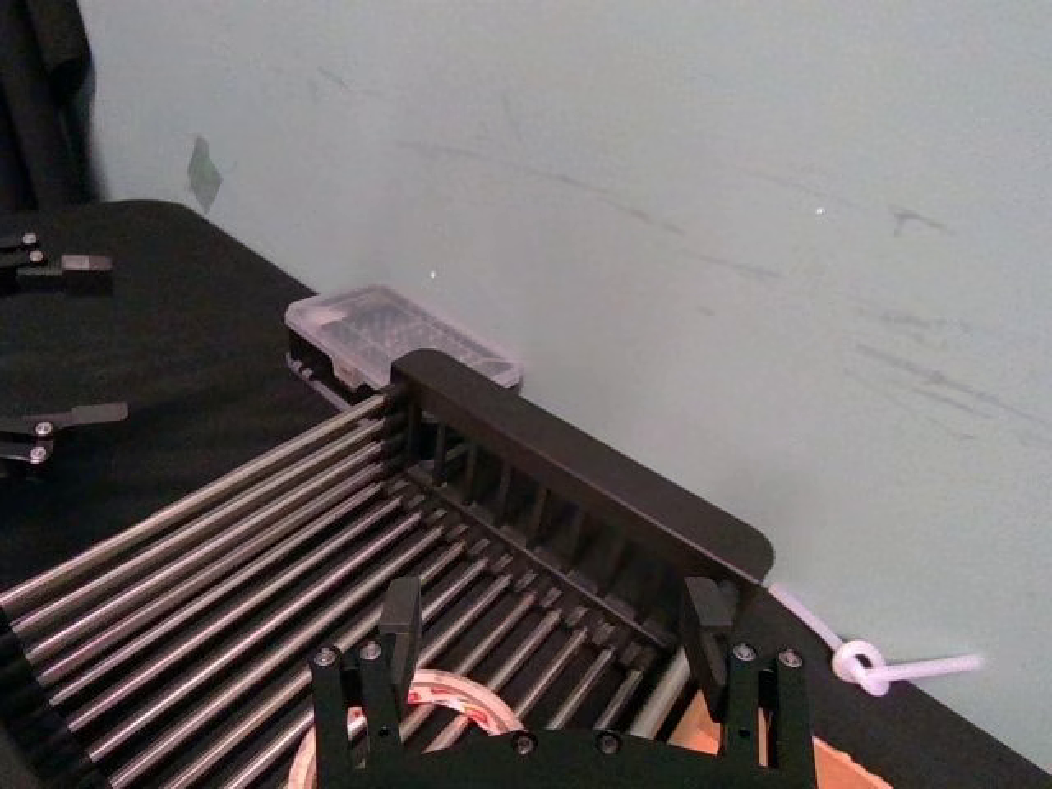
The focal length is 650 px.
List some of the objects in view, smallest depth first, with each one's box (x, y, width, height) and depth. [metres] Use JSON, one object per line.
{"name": "roll of tape", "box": [288, 669, 236, 120], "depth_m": 0.270}
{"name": "black metal dish rack", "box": [0, 352, 773, 437], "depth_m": 0.277}
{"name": "clear plastic box", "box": [284, 286, 237, 104], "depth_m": 0.449}

